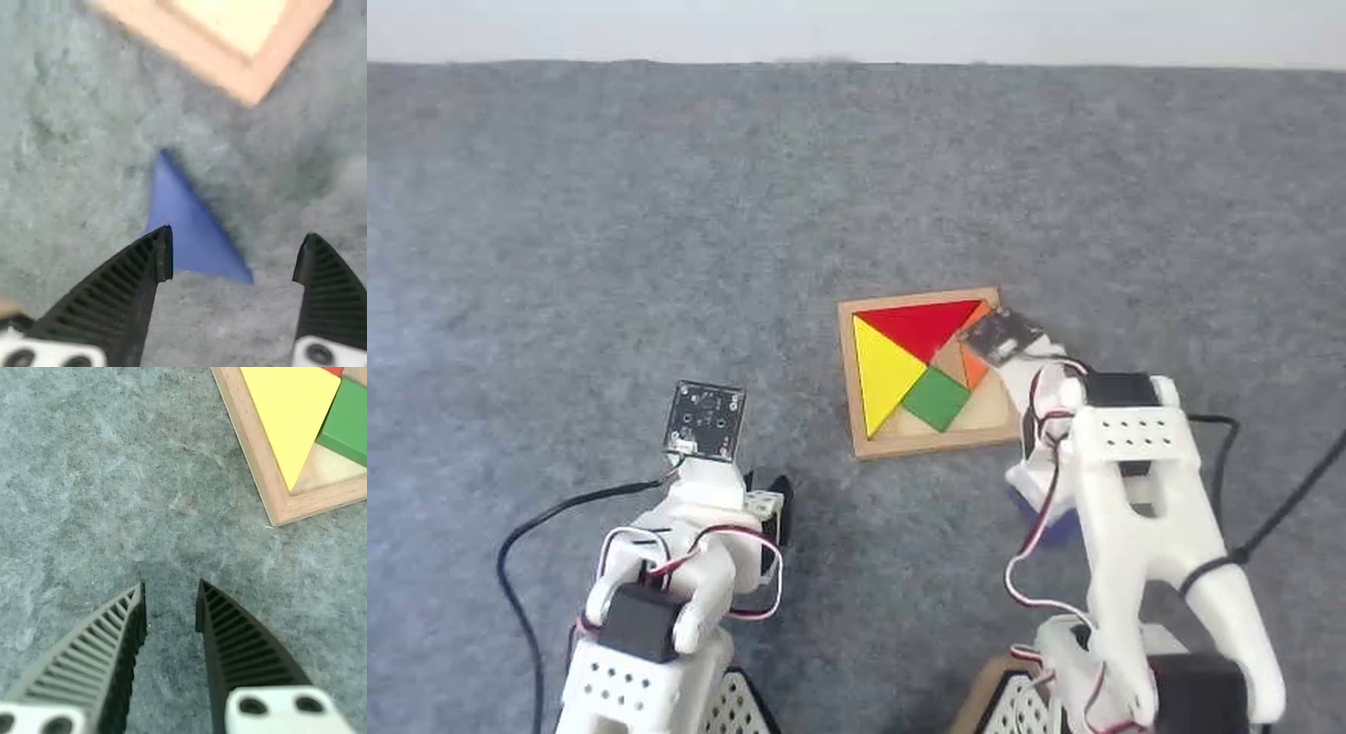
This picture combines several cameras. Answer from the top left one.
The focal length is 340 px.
I'd like the distance from the camera to the blue triangle at <193, 229>. Reply in plain English.
The z-distance from the camera to the blue triangle at <193, 229> is 14.6 centimeters.

distance from camera to point <202, 30>? Reply in plain English.
From where the picture was taken, point <202, 30> is about 11.5 centimeters away.

What is the distance between the camera and point <284, 123>? Reply in plain English.
The range from the camera to point <284, 123> is 12.8 centimeters.

